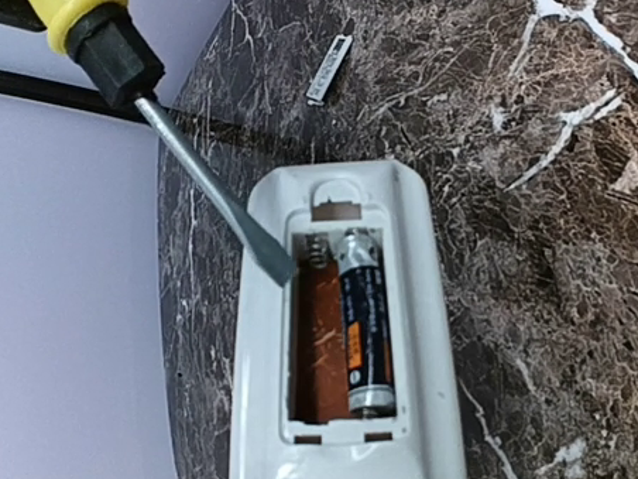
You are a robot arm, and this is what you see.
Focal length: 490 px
(1) What's the 3D distance pixel (366, 23) to pixel (28, 212) (meters)?
Solution: Somewhere around 0.569 m.
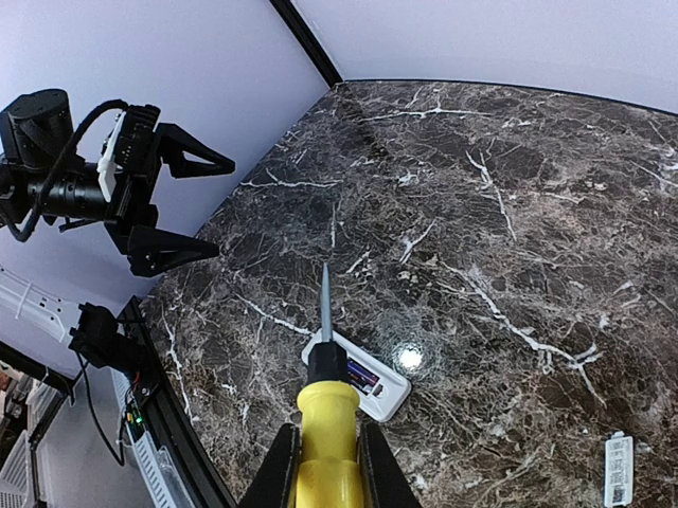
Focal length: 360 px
(2) What's the 3D distance pixel (53, 466) to pixel (326, 205) (meters)?
Solution: Somewhere around 0.830 m.
